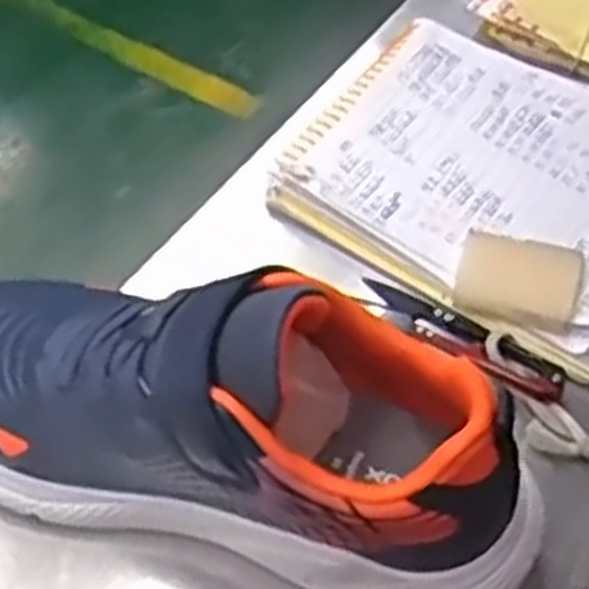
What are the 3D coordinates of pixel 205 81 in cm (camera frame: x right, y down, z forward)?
(-5.0, -12.0, 61.9)

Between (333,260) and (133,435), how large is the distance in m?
0.170

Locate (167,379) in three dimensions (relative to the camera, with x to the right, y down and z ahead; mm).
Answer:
(-41, 28, 360)

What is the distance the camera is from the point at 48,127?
592 mm

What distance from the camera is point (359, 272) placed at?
50.6 cm

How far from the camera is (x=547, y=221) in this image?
1.679 ft

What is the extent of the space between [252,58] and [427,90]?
118mm

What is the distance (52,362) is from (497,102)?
0.915 ft

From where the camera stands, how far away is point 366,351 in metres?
0.402

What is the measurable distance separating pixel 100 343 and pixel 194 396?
5.7 cm

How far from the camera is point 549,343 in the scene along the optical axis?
0.468 metres

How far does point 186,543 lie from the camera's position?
16.56 inches

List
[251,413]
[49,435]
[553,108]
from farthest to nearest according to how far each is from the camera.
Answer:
[553,108] → [49,435] → [251,413]

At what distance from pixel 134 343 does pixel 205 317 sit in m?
0.031

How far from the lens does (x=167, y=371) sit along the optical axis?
361 millimetres

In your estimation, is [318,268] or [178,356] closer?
[178,356]

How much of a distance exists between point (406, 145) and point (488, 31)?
10.4 centimetres

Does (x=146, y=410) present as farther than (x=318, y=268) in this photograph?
No

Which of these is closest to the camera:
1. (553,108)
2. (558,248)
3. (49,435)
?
(49,435)

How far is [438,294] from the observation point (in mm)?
491

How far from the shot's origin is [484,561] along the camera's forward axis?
1.269 ft

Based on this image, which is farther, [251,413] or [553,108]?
[553,108]

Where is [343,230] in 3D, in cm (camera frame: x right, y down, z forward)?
(2.3, -3.0, 51.0)
